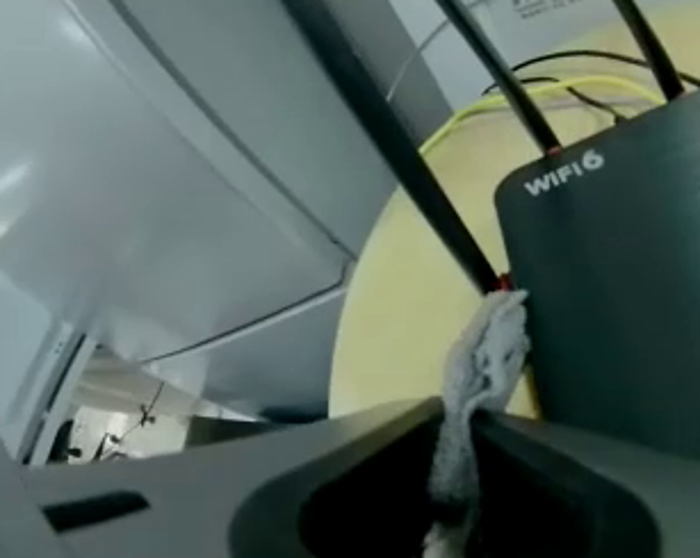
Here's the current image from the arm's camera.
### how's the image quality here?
It's a bit soft and blurry with a cool tint, but the main objects are still readable.

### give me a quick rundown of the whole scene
A dark router with black antennas sits on a round, pale yellow surface, with black and yellow cables behind it. A crumpled grey cloth is between the gripper's jaws and reaches the router's edge near the base of an antenna. Large smooth pale grey panels fill the left side.

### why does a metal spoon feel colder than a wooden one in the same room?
Metal conducts heat away from your hand faster than wood does.

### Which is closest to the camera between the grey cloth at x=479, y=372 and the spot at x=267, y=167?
the grey cloth at x=479, y=372

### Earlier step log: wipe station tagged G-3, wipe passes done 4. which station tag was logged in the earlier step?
Station G-3

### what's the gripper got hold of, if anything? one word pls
Cloth

